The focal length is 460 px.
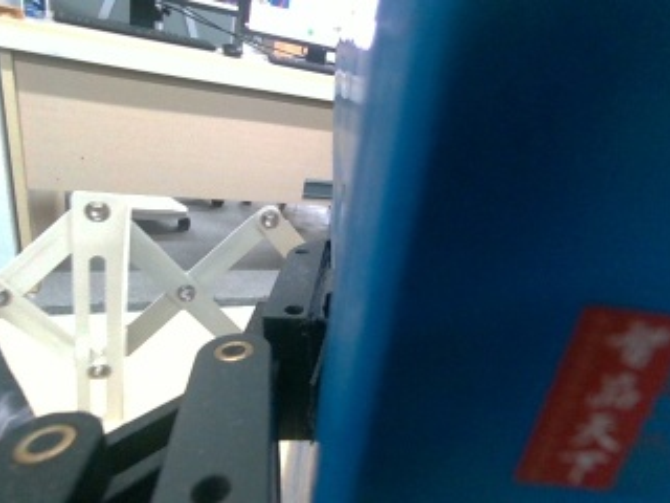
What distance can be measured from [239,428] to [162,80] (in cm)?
137.7

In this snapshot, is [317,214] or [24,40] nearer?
[24,40]

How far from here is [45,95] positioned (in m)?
1.19

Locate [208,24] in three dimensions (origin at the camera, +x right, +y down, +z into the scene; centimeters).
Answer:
(-48.2, -86.8, 175.5)

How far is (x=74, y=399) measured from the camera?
295 millimetres

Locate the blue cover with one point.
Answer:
[566, 210]

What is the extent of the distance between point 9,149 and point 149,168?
0.33 meters

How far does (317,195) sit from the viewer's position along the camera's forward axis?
1.59 meters

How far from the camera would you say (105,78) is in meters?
1.22

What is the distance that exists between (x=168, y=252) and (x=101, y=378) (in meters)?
1.59

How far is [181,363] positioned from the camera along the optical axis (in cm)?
34.2

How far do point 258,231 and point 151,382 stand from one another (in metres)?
0.15

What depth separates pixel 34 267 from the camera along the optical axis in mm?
212

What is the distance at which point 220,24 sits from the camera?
1768 mm

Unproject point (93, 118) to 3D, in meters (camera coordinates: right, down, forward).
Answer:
(-0.649, -0.358, 1.251)

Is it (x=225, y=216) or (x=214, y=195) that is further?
(x=225, y=216)

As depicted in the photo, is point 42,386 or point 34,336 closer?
point 34,336

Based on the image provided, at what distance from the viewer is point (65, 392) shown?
29.8 centimetres
